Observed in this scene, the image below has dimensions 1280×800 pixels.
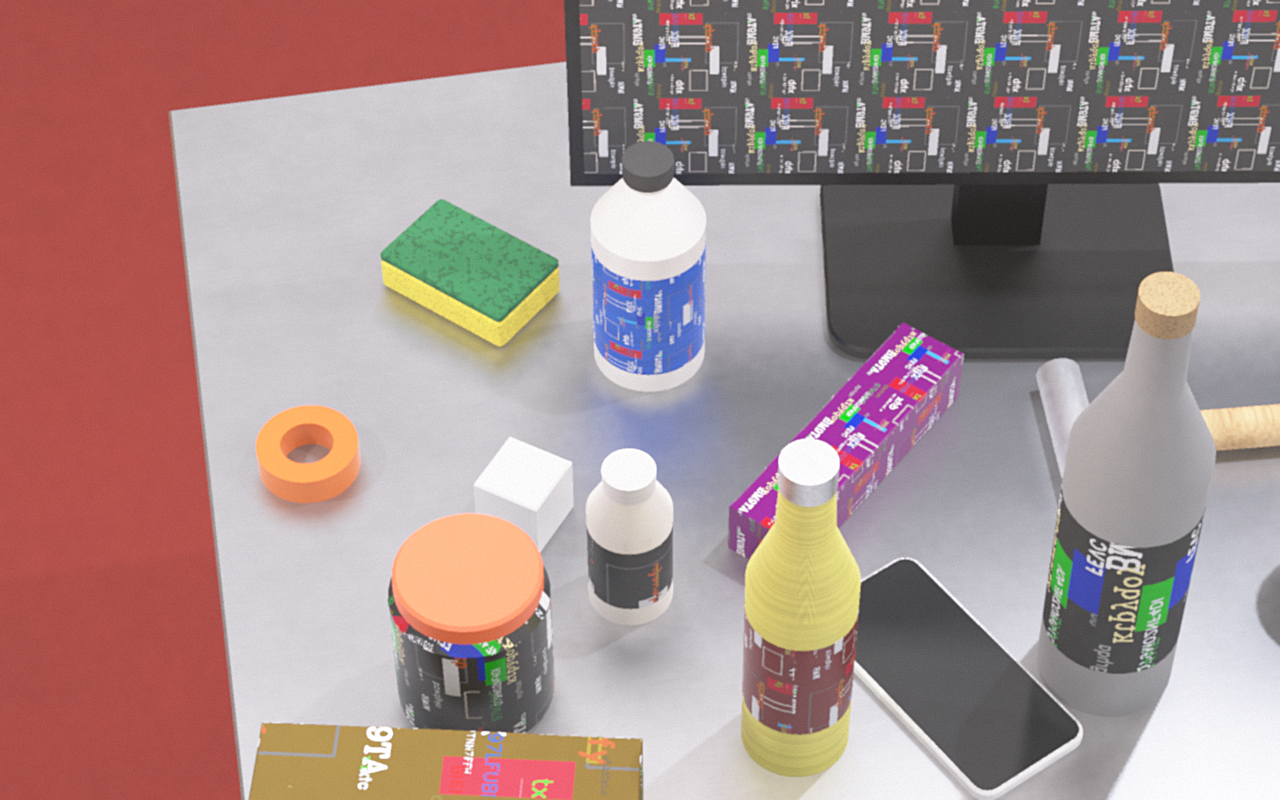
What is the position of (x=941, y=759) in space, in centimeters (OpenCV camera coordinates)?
(16.6, 19.7, 165.2)

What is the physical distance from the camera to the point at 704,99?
1802 mm

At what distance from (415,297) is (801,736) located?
0.428 meters

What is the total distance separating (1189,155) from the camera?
1.836 meters

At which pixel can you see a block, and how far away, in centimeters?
(526, 490), 173.5 centimeters

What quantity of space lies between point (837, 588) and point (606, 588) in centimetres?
19.9

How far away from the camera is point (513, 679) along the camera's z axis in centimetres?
162.2

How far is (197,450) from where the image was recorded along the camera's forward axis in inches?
103.13

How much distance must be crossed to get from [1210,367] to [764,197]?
12.19 inches

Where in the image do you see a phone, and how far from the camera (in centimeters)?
(956, 683), 168.2 centimeters

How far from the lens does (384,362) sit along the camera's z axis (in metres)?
1.859

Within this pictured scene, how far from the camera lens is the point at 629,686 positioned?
169.3cm

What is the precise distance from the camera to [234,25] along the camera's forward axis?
9.815 ft

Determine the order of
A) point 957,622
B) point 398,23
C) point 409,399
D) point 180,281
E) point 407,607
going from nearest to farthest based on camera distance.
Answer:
point 407,607 < point 957,622 < point 409,399 < point 180,281 < point 398,23

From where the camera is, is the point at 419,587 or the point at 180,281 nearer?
the point at 419,587

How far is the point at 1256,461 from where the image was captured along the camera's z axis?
180.0 centimetres

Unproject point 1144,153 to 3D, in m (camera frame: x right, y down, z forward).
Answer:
(0.308, -0.150, 1.835)

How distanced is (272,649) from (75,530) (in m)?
0.891

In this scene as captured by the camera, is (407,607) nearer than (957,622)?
Yes
